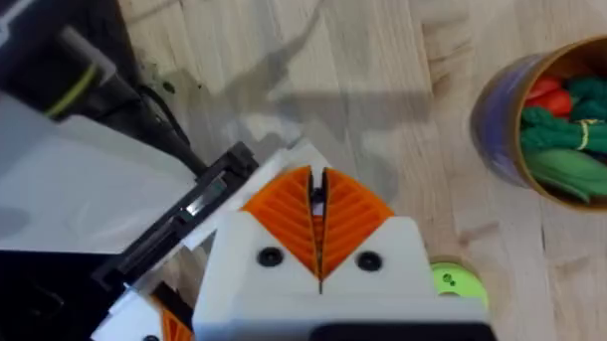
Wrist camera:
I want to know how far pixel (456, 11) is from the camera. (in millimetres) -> 353 mm
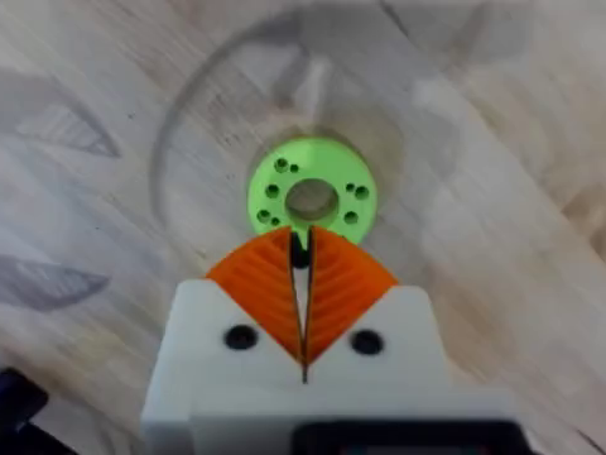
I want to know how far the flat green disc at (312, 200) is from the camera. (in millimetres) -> 332 mm
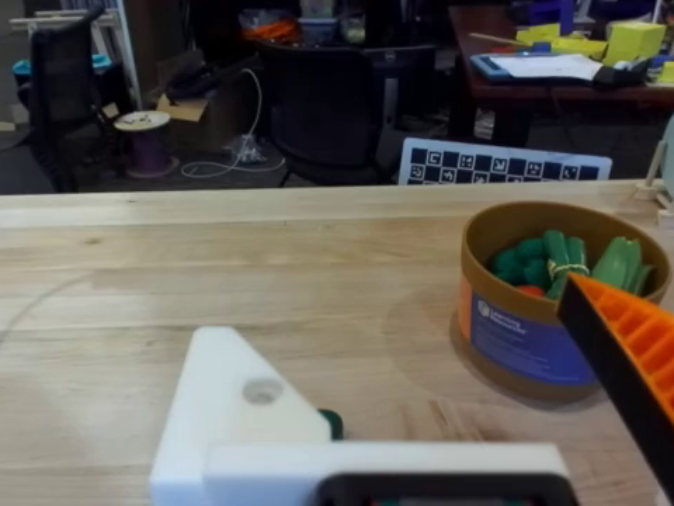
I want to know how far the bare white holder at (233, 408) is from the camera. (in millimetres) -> 104 mm
